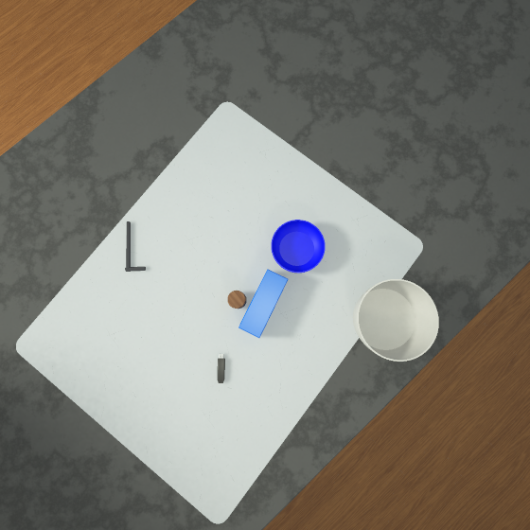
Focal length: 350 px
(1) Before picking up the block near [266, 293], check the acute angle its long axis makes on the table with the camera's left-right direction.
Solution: 64°
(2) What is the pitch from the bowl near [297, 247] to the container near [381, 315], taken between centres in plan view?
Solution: 184 millimetres
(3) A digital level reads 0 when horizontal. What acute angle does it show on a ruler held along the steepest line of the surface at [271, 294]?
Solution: 0°
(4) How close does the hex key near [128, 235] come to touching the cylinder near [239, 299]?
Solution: 150 millimetres
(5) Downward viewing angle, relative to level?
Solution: 82°
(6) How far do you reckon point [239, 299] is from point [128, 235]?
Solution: 224 millimetres
